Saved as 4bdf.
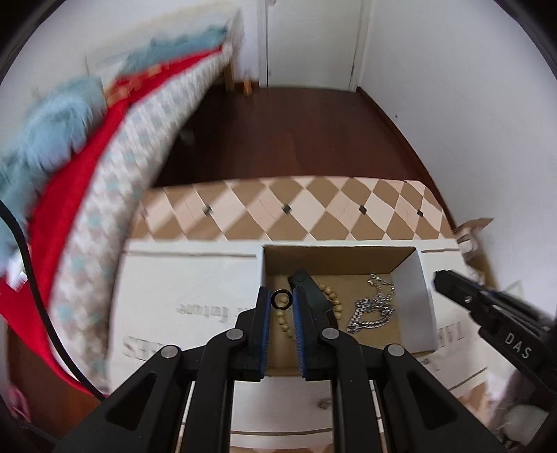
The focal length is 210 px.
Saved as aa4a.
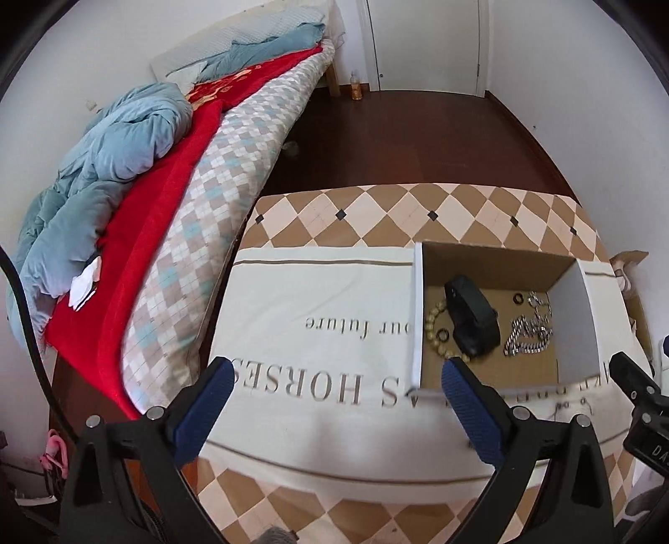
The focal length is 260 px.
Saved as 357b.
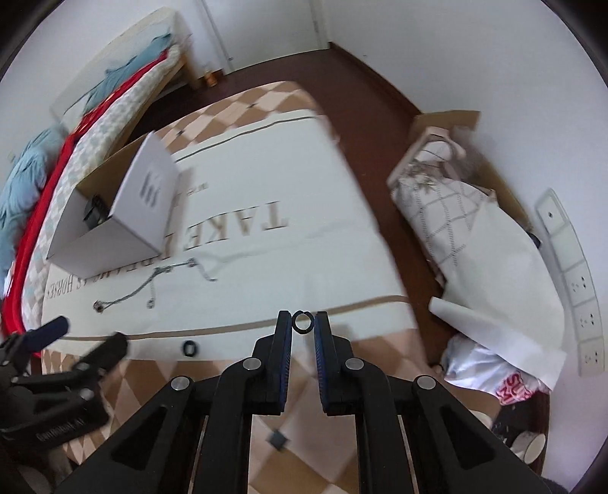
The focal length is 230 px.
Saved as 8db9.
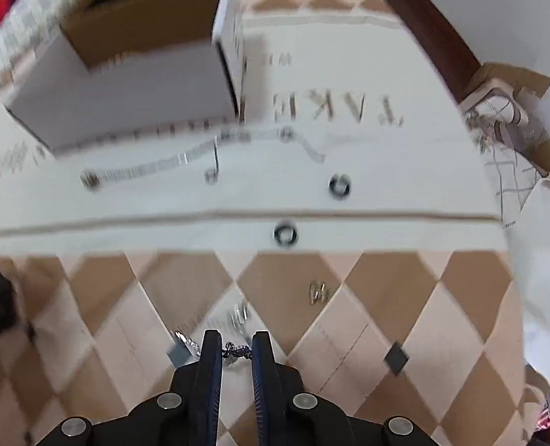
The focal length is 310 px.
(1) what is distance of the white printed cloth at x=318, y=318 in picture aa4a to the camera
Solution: 26.2cm or so.
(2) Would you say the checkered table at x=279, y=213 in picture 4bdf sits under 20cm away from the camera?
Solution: no
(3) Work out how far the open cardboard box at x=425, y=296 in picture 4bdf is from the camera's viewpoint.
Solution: Depth: 18.1cm.
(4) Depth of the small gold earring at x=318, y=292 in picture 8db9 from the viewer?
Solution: 16.5cm, roughly.
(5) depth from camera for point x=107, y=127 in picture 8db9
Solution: It's roughly 21.4cm from the lens.
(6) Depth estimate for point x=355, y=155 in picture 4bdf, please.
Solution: Somewhere near 108.6cm.
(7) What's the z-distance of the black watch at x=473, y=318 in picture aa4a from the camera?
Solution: The camera is 18.8cm from the black watch at x=473, y=318 in picture aa4a.
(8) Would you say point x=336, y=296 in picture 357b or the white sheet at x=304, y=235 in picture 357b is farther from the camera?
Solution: The white sheet at x=304, y=235 in picture 357b is the farther one.
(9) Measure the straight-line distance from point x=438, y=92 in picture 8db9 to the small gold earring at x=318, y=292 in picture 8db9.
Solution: About 19.9cm.
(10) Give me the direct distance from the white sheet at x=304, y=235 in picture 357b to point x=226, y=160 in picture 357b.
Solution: Looks like 13.7cm.
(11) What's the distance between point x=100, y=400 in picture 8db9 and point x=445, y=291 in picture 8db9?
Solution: I'd say 21.6cm.
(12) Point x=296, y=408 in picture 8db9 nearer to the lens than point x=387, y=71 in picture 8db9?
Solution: yes
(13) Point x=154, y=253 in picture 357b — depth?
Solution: The camera is 19.2cm from point x=154, y=253 in picture 357b.
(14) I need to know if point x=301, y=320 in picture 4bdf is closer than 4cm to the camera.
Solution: no
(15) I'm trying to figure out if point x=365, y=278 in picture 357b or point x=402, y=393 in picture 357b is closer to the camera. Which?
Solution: That's point x=402, y=393 in picture 357b.
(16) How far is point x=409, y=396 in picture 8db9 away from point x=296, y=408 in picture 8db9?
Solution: Looks like 10.8cm.
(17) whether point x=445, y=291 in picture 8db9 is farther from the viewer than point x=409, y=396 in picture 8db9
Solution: yes
